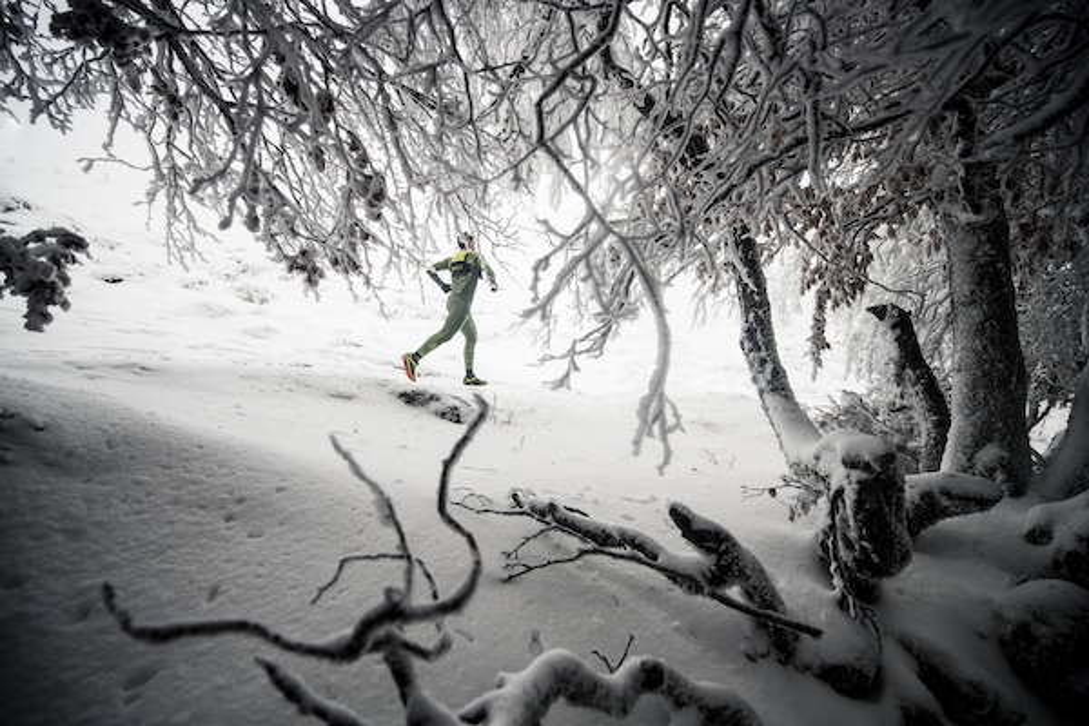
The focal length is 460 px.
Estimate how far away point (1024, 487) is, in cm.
204.3
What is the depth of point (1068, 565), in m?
1.667
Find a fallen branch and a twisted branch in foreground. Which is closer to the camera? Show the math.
Fallen branch: at (667, 563), depth ≈ 161.3 cm
Twisted branch in foreground: at (371, 618), depth ≈ 93.1 cm
Comparison: 93.1 < 161.3
Closer to the camera: twisted branch in foreground
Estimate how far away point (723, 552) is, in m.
1.606
